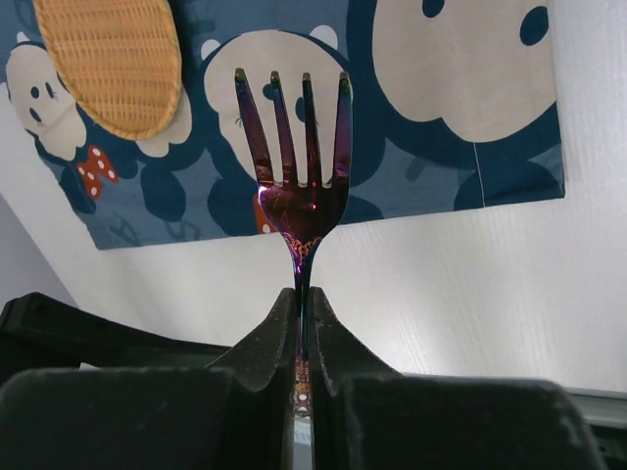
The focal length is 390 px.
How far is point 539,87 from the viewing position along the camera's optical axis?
22.1 cm

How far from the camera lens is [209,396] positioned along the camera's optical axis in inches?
1.28

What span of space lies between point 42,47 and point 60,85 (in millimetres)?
39

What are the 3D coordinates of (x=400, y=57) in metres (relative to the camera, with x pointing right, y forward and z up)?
(0.057, 0.248, 0.118)

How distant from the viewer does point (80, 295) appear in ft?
2.272

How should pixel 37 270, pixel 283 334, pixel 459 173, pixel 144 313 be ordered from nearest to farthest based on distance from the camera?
pixel 283 334 < pixel 459 173 < pixel 144 313 < pixel 37 270

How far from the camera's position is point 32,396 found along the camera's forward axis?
0.033m

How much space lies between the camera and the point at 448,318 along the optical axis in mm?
335

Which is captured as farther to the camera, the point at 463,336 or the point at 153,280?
the point at 153,280

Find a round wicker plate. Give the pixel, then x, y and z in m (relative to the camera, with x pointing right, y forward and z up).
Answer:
(113, 64), at (-0.192, 0.364, 0.167)

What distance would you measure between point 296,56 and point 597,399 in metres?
0.360

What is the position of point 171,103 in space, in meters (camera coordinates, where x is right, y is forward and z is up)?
(-0.123, 0.332, 0.118)

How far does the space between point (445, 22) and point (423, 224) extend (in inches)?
5.51

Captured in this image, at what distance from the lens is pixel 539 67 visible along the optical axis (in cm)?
21.6

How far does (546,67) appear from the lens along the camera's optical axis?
0.705 feet

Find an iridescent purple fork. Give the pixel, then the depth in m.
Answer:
[304, 209], 0.130 m

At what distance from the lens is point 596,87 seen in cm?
21.0

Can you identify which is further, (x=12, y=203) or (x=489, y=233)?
(x=12, y=203)

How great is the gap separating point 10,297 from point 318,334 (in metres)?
0.820
